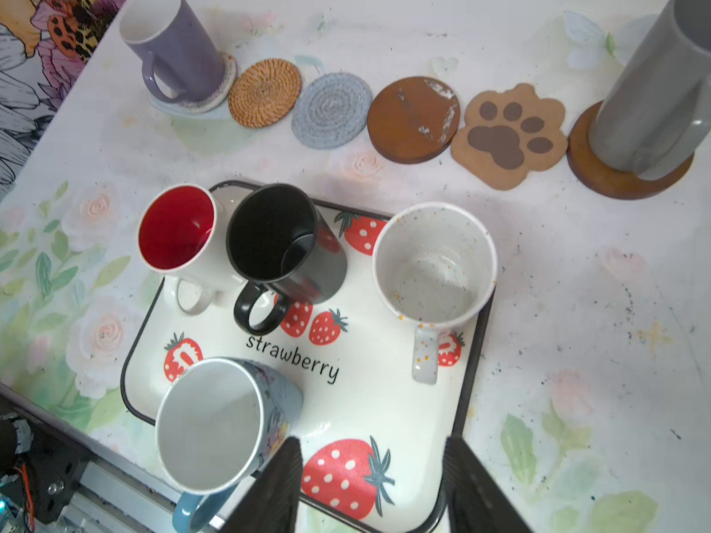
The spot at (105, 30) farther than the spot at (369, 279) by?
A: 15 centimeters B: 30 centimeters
B: 30 centimeters
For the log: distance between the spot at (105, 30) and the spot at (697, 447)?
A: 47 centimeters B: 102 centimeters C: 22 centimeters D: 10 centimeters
B: 102 centimeters
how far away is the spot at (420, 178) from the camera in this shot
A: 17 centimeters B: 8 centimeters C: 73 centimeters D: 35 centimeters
D: 35 centimeters
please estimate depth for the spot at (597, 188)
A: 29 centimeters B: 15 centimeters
A: 29 centimeters
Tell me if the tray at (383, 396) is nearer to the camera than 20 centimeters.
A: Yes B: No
B: No
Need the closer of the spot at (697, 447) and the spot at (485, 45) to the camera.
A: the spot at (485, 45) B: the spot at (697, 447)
B: the spot at (697, 447)
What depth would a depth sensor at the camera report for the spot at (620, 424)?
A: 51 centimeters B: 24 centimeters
B: 24 centimeters
